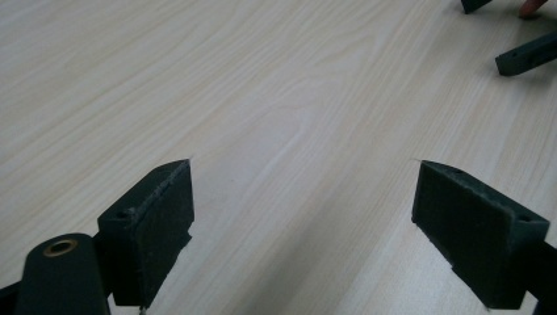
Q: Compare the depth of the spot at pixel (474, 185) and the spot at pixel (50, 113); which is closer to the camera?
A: The spot at pixel (474, 185).
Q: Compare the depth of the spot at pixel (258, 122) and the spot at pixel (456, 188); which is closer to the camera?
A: The spot at pixel (456, 188).
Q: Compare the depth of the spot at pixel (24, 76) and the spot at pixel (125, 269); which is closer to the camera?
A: The spot at pixel (125, 269).
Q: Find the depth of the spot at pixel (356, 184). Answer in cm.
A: 18.5 centimetres.
